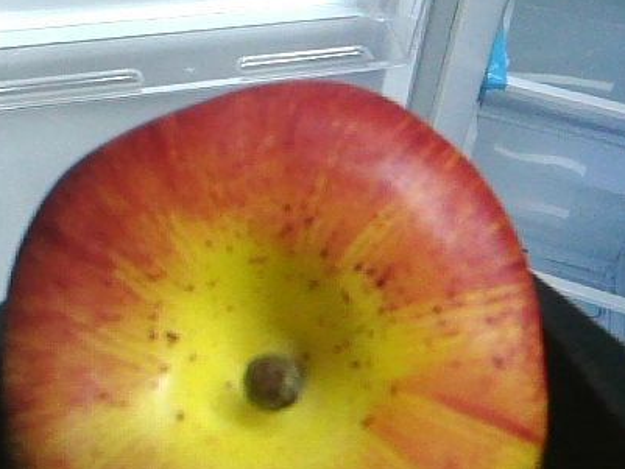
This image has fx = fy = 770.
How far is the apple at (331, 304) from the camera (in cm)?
8.8
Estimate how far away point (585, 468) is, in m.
0.082
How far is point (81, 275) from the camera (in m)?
0.086
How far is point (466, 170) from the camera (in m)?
0.093
